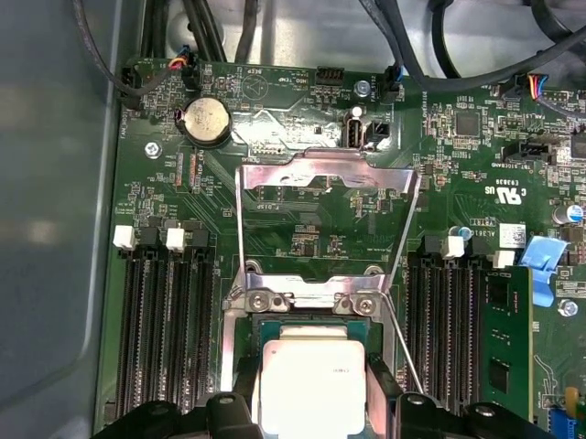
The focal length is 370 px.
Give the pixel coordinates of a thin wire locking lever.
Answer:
(403, 343)

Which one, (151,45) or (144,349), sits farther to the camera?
(151,45)

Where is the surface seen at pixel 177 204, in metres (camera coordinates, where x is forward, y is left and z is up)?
(0.162, 0.051, 0.008)

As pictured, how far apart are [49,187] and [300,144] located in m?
0.100

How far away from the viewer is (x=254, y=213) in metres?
0.164

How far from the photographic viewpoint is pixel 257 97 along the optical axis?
168mm

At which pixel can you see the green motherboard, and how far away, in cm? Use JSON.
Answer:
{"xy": [166, 183], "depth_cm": 16.3}

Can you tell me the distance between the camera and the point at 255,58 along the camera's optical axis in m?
0.185

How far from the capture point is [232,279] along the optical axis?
160 mm

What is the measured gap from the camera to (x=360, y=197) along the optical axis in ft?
0.548

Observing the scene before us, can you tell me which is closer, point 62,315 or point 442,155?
point 62,315

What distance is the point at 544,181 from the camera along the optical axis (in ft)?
0.567

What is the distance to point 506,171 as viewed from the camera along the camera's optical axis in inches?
6.78

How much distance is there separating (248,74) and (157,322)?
4.68 inches

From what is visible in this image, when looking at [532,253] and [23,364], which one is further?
[532,253]

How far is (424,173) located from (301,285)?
78mm

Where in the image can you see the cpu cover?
(320,173)

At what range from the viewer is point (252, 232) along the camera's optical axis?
16.3cm

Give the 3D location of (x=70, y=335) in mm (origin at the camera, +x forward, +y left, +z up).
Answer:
(137, 84, -43)

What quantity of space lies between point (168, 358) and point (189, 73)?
12.2 cm
